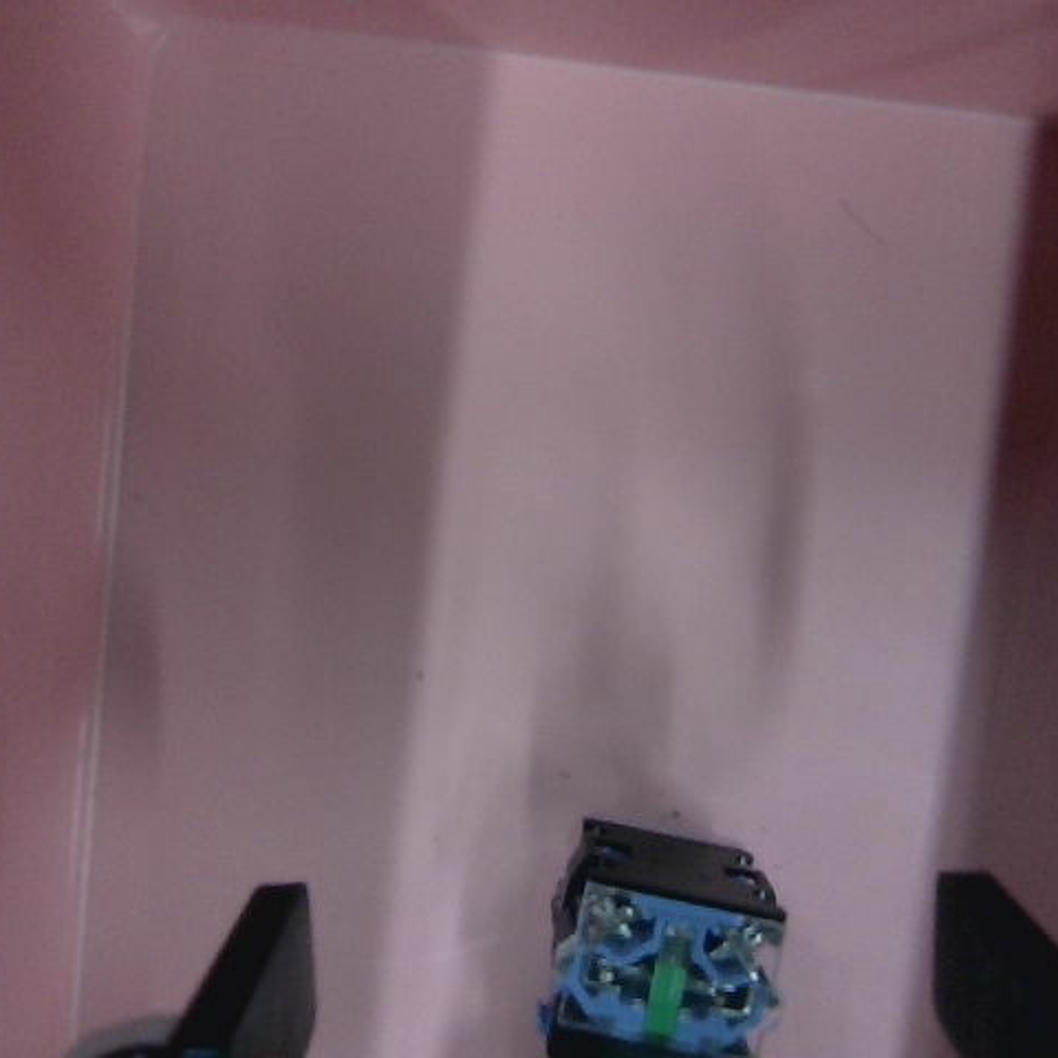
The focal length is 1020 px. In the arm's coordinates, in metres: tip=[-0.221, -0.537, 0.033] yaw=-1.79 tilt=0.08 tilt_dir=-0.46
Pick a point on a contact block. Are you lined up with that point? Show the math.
Contact block: pixel (668, 959)
Spot straight below the gripper: (614, 892)
Gap right in the picture ≈ 0.008 m
Gap up in the picture ≈ -0.010 m
Picture right, in the arm's axes = (cos(yaw), sin(yaw)) = (cos(-1.79), sin(-1.79)) = (-0.217, -0.976)
Picture up, in the arm's axes = (-sin(yaw), cos(yaw)) = (0.976, -0.217)
Move = gap right × picture right + gap up × picture up = 0.008 × (-0.217, -0.976) + (-0.010) × (0.976, -0.217) = (-0.011, -0.006) m
Target = tip + move = (-0.221, -0.537) + (-0.011, -0.006) = (-0.232, -0.543) m
Distance to move = √((-0.011)² + (-0.006)²) = 0.013 m
Lined up (within 0.02 m)? 0.013 < 0.02, so yes
